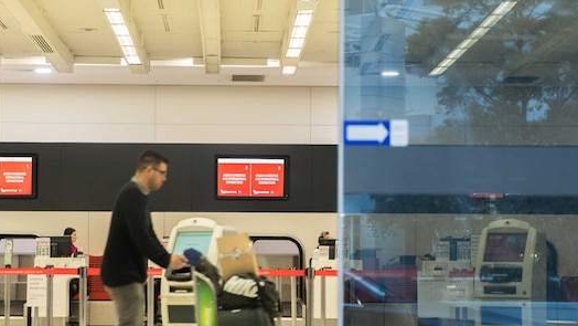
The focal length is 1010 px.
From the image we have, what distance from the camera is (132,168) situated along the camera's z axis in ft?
48.1

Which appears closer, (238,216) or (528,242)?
(528,242)

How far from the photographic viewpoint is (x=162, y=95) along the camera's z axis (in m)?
15.3

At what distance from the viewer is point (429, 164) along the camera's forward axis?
149 inches

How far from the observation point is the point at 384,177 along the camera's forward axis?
376 cm

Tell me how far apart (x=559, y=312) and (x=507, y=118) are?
0.77 m

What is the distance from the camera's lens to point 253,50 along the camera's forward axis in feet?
43.2

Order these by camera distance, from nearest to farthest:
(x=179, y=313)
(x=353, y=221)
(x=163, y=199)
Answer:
(x=353, y=221), (x=179, y=313), (x=163, y=199)

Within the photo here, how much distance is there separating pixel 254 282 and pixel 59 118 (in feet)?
30.5

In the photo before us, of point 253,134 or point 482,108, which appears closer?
point 482,108

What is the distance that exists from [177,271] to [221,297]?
109cm

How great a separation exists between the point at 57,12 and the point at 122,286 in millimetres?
5322

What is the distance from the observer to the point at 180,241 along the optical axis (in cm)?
795

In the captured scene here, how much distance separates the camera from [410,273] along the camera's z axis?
3792 millimetres

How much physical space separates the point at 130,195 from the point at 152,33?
6.07m

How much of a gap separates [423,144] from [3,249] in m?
10.9

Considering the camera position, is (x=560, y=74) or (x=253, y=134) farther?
(x=253, y=134)

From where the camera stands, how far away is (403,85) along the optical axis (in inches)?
150

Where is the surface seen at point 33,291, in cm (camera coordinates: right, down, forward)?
(-273, 137, 1078)

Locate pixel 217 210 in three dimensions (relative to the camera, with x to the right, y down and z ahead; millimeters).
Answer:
(-1048, 699, 14881)

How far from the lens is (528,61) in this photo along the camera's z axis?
12.7 feet

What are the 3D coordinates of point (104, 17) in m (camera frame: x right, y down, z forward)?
(-1.99, -1.57, 10.97)

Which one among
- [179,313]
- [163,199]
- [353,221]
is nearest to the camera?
[353,221]
